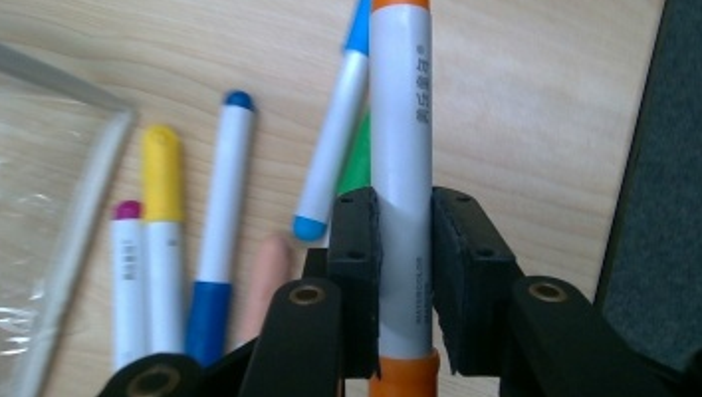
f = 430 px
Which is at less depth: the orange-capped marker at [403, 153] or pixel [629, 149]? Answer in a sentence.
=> Out of the orange-capped marker at [403, 153] and pixel [629, 149], closest to the camera is the orange-capped marker at [403, 153].
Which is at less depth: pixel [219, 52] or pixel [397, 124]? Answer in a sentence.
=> Out of pixel [219, 52] and pixel [397, 124], closest to the camera is pixel [397, 124].
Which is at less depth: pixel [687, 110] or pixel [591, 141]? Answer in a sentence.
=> Out of pixel [687, 110] and pixel [591, 141], closest to the camera is pixel [591, 141].
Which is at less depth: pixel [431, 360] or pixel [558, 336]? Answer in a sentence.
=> Out of pixel [431, 360] and pixel [558, 336], closest to the camera is pixel [558, 336].
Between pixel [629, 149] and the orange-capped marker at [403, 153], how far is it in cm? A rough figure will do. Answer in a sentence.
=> distance from the orange-capped marker at [403, 153] to pixel [629, 149] is roughly 15 cm
